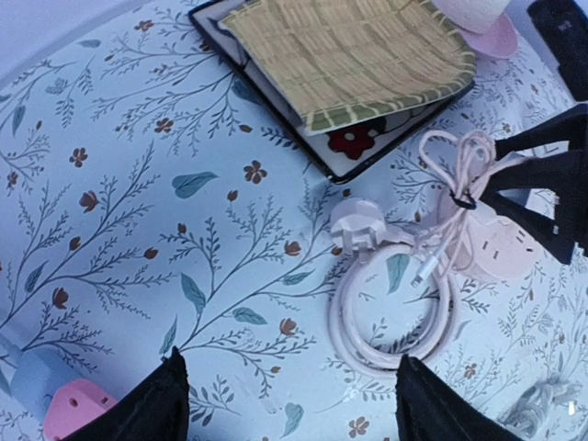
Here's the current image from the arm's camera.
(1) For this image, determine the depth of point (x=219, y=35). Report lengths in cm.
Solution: 22.8 cm.
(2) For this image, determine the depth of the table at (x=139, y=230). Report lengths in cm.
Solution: 19.9 cm.
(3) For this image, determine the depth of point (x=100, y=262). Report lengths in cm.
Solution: 18.9 cm.
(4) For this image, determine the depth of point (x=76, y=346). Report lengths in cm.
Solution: 17.1 cm.
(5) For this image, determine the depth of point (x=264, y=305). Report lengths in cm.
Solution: 20.1 cm.
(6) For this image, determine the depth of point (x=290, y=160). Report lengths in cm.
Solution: 22.9 cm.
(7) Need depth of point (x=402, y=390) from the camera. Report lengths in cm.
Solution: The camera is 8.7 cm from point (x=402, y=390).
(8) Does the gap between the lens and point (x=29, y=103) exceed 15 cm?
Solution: Yes.
